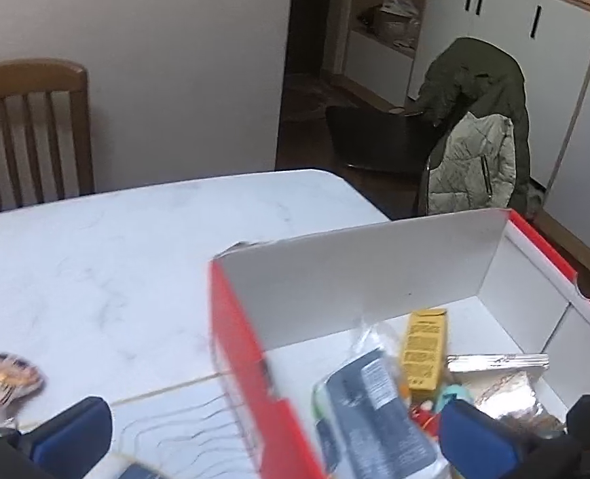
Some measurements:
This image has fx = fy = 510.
Q1. Give me the depth of the point at 571,103.
A) 0.84 m B) 1.75 m
A1. B)

Q2. I need the actual distance from the point at 328,281 to the point at 534,21, not the on-screen one.
A) 1.05 m B) 3.66 m C) 1.96 m
A2. C)

Q3. Distance from the point at 567,85 to the point at 60,294?
A) 2.80 m B) 1.97 m C) 1.38 m
A3. B)

Q4. For the log: distance between the point at 571,103 and the point at 1,184?
A) 1.96 m B) 0.91 m C) 4.21 m
A4. A)

Q5. Compute the depth of the point at 567,85 in camera coordinates.
A) 0.46 m B) 1.74 m C) 1.12 m D) 0.72 m
A5. B)

Q6. Looking at this photo, is the point at 442,186 or the point at 60,294 farther from where the picture was taken?
A) the point at 442,186 B) the point at 60,294
A6. A)

